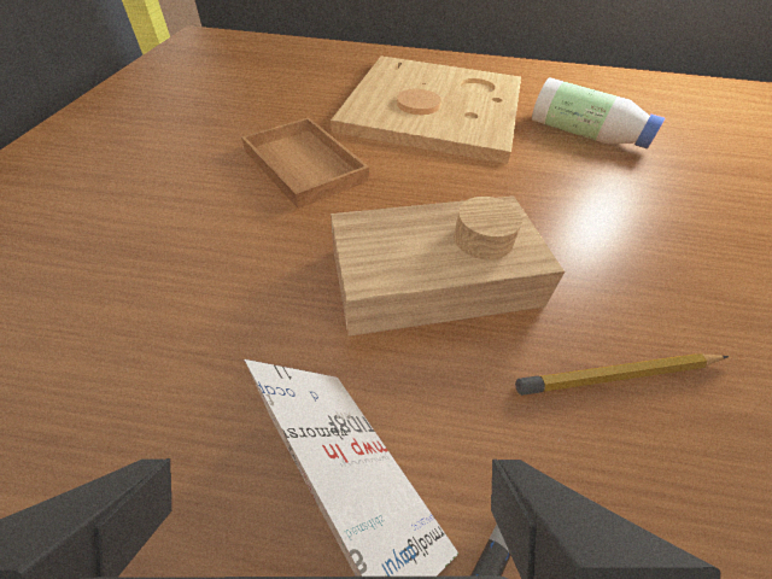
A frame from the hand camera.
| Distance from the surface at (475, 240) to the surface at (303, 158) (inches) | 8.2 |
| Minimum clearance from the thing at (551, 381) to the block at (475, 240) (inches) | 1.9 |
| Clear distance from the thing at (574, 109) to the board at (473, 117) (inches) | 0.7 |
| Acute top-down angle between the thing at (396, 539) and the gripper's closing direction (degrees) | 55 |
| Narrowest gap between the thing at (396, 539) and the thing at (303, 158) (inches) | 6.3 |
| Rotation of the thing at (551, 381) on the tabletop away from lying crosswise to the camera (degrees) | 10 |
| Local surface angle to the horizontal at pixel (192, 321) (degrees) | 0 |
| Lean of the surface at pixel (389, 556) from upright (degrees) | 35 |
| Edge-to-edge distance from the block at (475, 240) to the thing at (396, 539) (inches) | 1.1 |
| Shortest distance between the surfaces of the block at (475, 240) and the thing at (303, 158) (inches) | 2.3 |
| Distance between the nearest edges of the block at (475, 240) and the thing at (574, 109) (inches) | 7.2 |
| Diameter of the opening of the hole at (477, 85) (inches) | 1.6 |
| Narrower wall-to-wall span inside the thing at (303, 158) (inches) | 2.6 |
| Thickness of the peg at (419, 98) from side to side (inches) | 1.9 |
